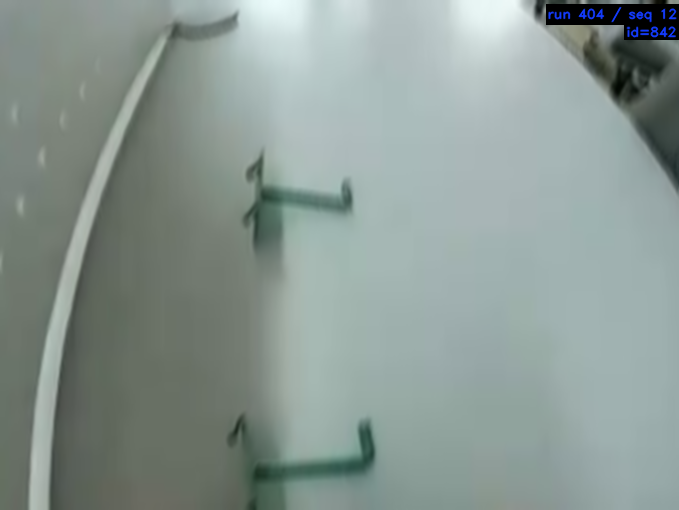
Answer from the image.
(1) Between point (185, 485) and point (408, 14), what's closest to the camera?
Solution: point (185, 485)
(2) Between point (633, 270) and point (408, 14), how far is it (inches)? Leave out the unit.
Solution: 10.8
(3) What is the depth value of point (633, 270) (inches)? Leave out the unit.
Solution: 6.6
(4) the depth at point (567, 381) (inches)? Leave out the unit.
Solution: 5.3
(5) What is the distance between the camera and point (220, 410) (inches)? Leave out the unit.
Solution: 5.0
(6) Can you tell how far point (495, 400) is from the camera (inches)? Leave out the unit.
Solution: 5.2
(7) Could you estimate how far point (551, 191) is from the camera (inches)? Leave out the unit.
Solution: 7.6
